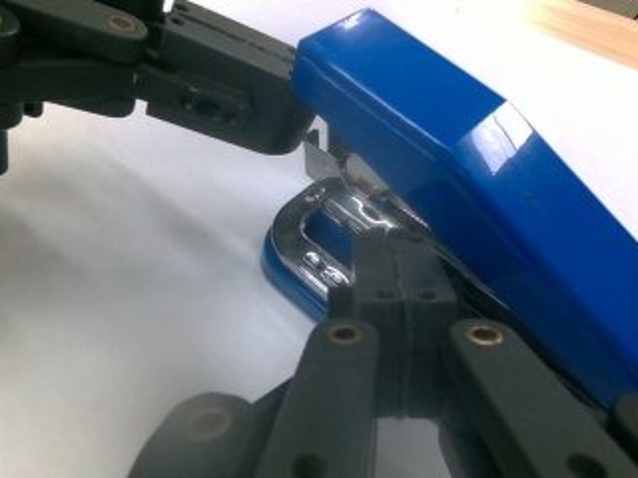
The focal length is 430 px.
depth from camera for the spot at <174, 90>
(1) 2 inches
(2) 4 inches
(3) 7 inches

(2)

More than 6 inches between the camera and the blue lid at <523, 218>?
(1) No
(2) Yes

(1)

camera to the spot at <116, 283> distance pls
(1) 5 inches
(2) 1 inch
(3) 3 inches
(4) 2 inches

(1)

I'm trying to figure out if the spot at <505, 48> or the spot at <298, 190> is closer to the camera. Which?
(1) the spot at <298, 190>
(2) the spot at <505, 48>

(1)

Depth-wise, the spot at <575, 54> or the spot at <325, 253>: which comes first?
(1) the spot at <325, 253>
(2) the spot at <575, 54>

(1)

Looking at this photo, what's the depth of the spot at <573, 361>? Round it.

3 inches

